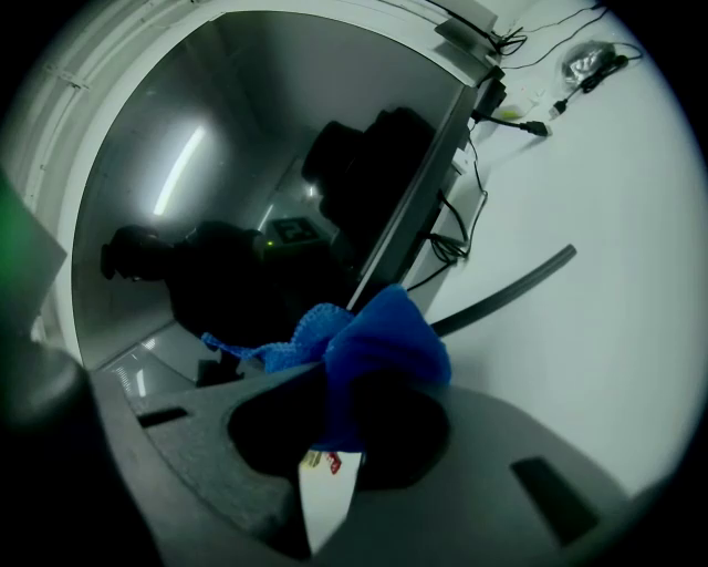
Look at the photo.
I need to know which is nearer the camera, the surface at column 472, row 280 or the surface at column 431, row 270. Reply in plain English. The surface at column 472, row 280 is closest.
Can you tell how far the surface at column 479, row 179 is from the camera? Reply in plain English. Somewhere near 0.203 m.
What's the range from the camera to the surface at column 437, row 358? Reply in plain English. The camera is 0.089 m from the surface at column 437, row 358.
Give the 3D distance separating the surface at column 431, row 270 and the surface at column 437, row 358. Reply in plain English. 0.167 m or so.
